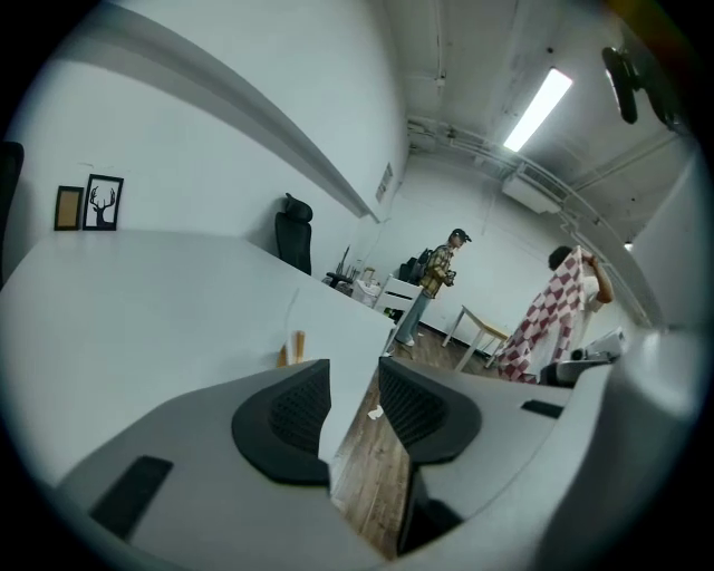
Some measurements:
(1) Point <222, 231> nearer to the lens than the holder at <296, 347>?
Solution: No
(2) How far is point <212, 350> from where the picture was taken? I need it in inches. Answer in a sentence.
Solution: Point <212, 350> appears at a camera distance of 7.8 inches.
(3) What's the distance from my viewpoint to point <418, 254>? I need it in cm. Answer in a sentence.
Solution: Point <418, 254> lies at roughly 263.6 centimetres from the camera.
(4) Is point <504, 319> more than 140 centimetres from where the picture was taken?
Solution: Yes
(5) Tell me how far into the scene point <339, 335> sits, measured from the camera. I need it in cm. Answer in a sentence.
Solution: The range from the camera to point <339, 335> is 40.7 centimetres.
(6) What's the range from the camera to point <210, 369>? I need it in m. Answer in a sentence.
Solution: From the viewpoint of this photo, point <210, 369> is 0.171 metres away.
